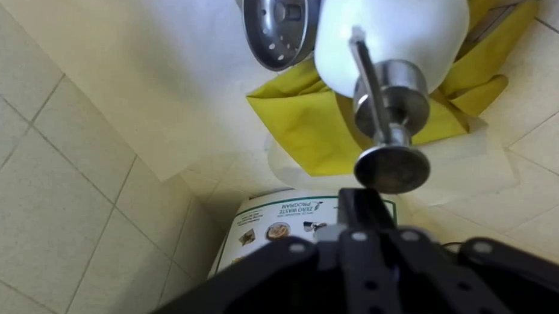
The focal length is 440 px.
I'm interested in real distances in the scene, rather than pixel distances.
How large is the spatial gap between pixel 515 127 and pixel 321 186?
0.189 meters

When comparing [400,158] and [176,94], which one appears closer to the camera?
[400,158]

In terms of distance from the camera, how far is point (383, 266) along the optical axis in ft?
0.345

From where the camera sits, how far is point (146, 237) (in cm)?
45.7

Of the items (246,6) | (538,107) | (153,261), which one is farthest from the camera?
(153,261)

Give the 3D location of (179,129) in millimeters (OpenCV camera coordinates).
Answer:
(-101, -28, 444)

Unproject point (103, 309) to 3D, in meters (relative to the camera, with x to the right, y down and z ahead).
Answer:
(-0.156, 0.136, 0.388)

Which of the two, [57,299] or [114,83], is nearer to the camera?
[57,299]

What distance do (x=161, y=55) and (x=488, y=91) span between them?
0.266 metres

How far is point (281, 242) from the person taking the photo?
4.75 inches

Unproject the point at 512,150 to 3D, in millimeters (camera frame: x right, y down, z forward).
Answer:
(224, -6, 426)

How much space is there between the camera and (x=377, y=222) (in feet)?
0.455

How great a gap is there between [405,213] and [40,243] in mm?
368

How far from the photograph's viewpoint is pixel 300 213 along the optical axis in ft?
1.539

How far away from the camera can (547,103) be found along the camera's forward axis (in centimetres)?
38.0

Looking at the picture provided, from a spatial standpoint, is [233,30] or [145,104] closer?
[233,30]

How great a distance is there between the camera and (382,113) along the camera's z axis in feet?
0.544

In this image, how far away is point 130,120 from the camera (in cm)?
42.8

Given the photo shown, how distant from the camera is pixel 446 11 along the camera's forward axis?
0.201 meters

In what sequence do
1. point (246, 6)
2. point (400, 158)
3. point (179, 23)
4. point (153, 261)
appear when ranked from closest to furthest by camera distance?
point (400, 158) → point (246, 6) → point (179, 23) → point (153, 261)

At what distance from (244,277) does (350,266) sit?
0.084 feet

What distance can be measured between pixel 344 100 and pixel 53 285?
27.0 centimetres

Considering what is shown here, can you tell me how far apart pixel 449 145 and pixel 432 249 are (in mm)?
296
